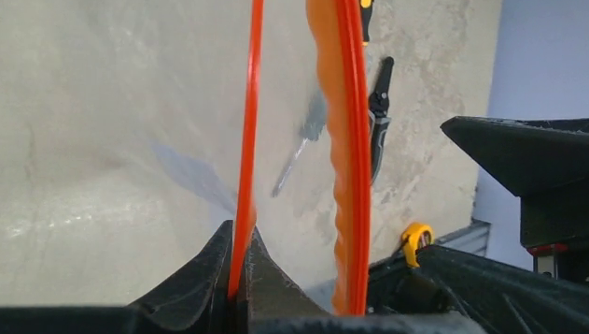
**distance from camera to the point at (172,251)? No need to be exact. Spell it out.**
Fifteen inches

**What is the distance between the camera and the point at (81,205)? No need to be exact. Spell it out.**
Twelve inches

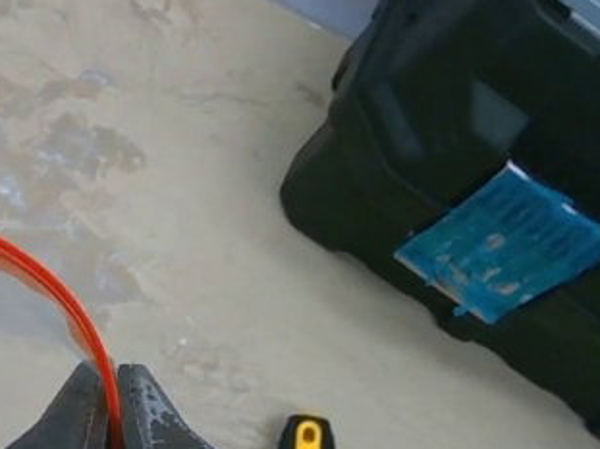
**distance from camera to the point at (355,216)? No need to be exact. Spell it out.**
Nineteen inches

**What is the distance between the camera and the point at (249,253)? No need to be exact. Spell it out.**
Twenty inches

